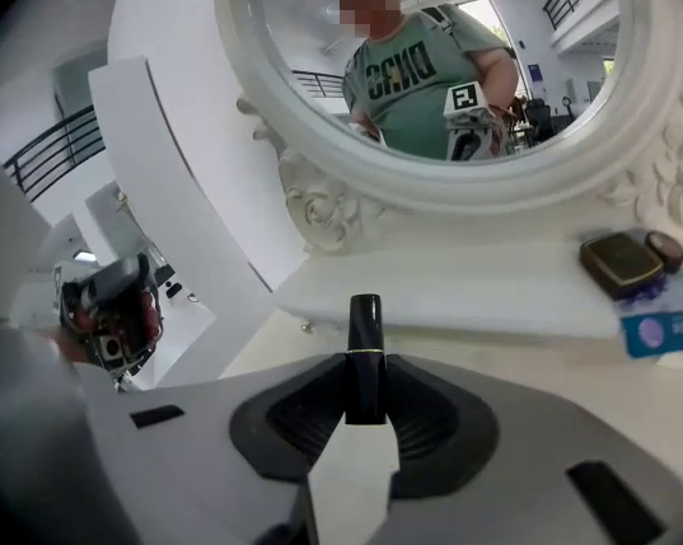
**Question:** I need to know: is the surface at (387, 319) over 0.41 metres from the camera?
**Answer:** no

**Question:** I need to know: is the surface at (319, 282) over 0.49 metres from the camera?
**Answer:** no

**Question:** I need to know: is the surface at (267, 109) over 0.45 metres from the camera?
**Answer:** no

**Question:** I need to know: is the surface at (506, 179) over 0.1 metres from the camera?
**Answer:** yes

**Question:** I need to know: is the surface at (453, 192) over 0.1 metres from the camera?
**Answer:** yes

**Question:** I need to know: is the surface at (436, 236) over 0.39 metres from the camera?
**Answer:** no

